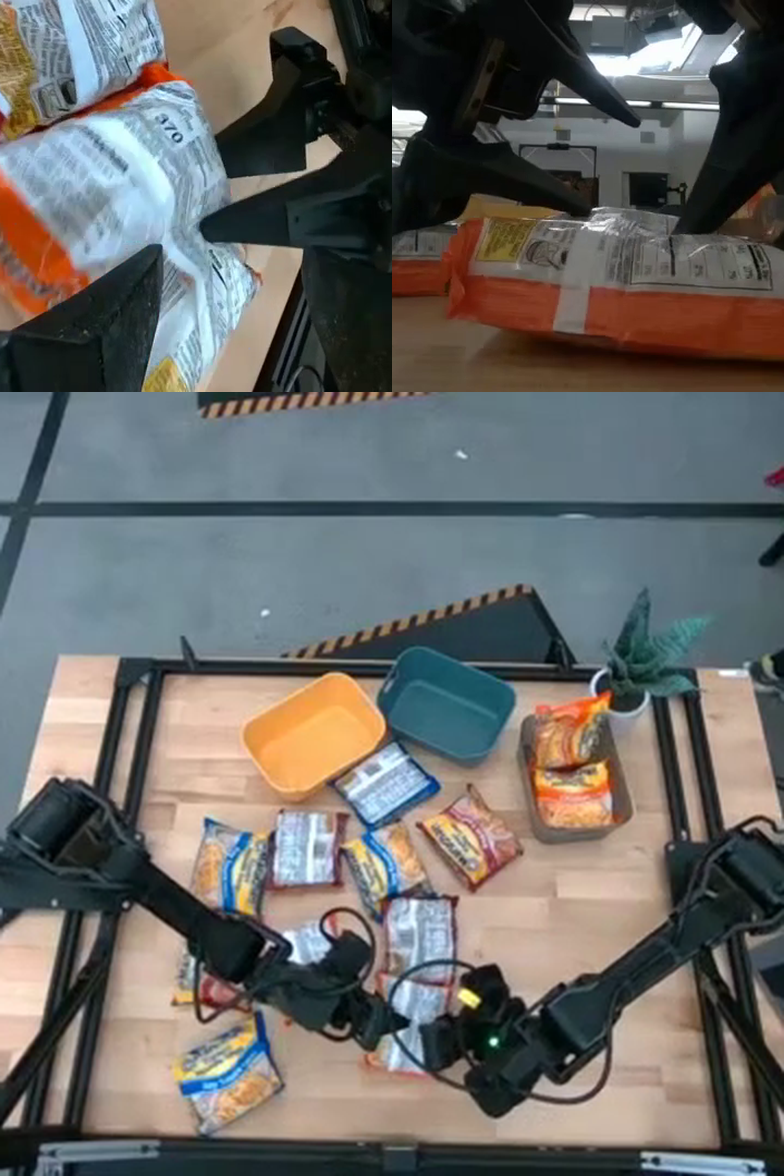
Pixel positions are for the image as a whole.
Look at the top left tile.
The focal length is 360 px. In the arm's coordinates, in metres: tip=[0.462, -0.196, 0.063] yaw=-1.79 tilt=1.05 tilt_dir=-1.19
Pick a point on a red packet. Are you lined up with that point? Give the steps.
Red packet: at (6, 58)
Where the gripper would land if lowered vertically: (93, 257)
Gap right in the picture: about -0.054 m
Gap up in the picture: about 0.054 m
Picture right, in the arm's axes = (cos(yaw), sin(yaw)) = (cos(-1.79), sin(-1.79)) = (-0.217, -0.976)
Picture up, in the arm's axes = (-sin(yaw), cos(yaw)) = (0.976, -0.217)
Move = gap right * picture right + gap up * picture up = -0.054 * (-0.217, -0.976) + 0.054 * (0.976, -0.217) = (0.064, 0.041) m
Target = tip + move = (0.462, -0.196) + (0.064, 0.041) = (0.526, -0.155) m
Distance to move = sqrt(0.064^2 + 0.041^2) = 0.076 m
Lined up (within 0.02 m)? 0.076 >= 0.02, so no
